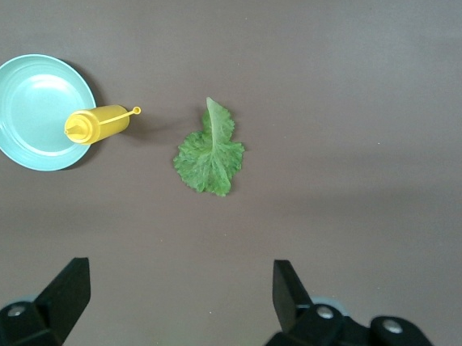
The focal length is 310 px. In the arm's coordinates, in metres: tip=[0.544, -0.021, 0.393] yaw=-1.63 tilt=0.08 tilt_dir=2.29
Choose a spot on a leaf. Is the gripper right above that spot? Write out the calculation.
Leaf: at (207, 162)
Spot straight below the gripper: (209, 149)
Offset right in the image ~ -0.005 m
Offset up in the image ~ -0.022 m
Image right, in the arm's axes = (cos(yaw), sin(yaw)) = (cos(-1.63), sin(-1.63)) = (-0.059, -0.998)
Image up, in the arm's axes = (-sin(yaw), cos(yaw)) = (0.998, -0.059)
Move = offset right * image right + offset up * image up = -0.005 * (-0.059, -0.998) + (-0.022) * (0.998, -0.059) = (-0.022, 0.006) m
Target = tip + move = (0.544, -0.021) + (-0.022, 0.006) = (0.522, -0.015) m
Distance to move = sqrt((-0.022)**2 + 0.006**2) = 0.023 m
Lined up (within 0.02 m)? 0.023 >= 0.02, so no
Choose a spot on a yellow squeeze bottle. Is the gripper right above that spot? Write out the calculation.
Yellow squeeze bottle: at (91, 125)
Spot straight below the gripper: (209, 149)
Offset right in the image ~ -0.148 m
Offset up in the image ~ 0.054 m
Image right, in the arm's axes = (cos(yaw), sin(yaw)) = (cos(-1.63), sin(-1.63)) = (-0.059, -0.998)
Image up, in the arm's axes = (-sin(yaw), cos(yaw)) = (0.998, -0.059)
Move = offset right * image right + offset up * image up = -0.148 * (-0.059, -0.998) + 0.054 * (0.998, -0.059) = (0.063, 0.145) m
Target = tip + move = (0.544, -0.021) + (0.063, 0.145) = (0.607, 0.124) m
Distance to move = sqrt(0.063**2 + 0.145**2) = 0.158 m
Lined up (within 0.02 m)? 0.158 >= 0.02, so no
